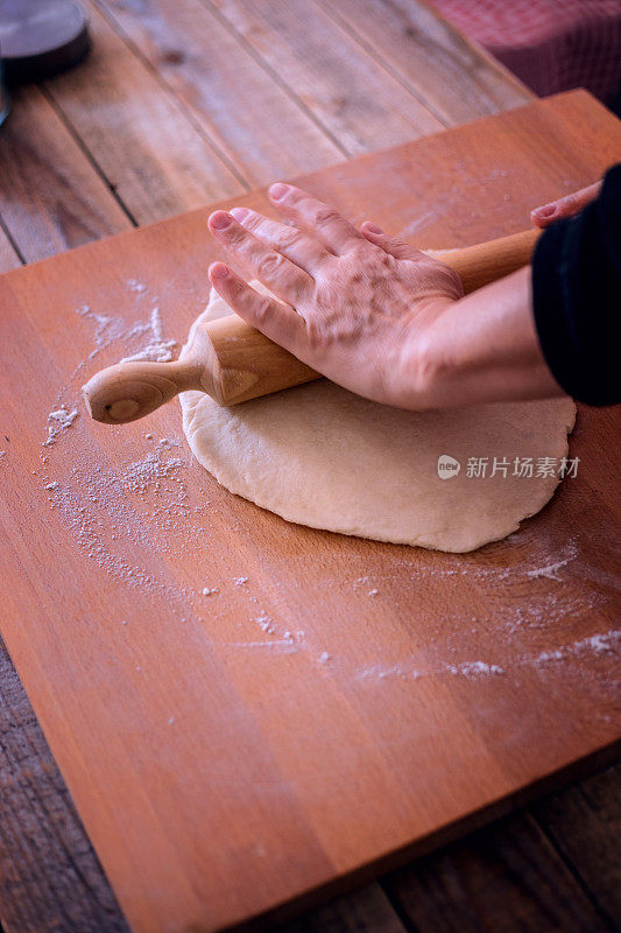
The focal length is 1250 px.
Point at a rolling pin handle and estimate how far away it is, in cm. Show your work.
Location: (136, 388)
Edges: (86, 402), (200, 371)
Apparent size = √((200 − 86)² + (402 − 371)²) = 118 px
Physical size ≈ 8.5 cm
Distance from the camera = focal length × physical size / apparent size = 1250 × 8.5 / 118 = 90.0 cm
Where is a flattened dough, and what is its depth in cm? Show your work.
Location: (376, 460)
Edges: (188, 439), (555, 481)
Apparent size = √((555 − 188)² + (481 − 439)²) = 369 px
Physical size ≈ 27.4 cm
Distance from the camera = focal length × physical size / apparent size = 1250 × 27.4 / 369 = 92.8 cm
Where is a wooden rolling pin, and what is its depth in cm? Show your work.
Location: (254, 355)
Edges: (90, 411), (537, 236)
Apparent size = √((537 − 90)² + (411 − 236)²) = 480 px
Physical size ≈ 35.2 cm
Distance from the camera = focal length × physical size / apparent size = 1250 × 35.2 / 480 = 91.7 cm
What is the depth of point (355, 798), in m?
0.799
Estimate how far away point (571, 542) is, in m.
0.904
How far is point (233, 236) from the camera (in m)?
0.963
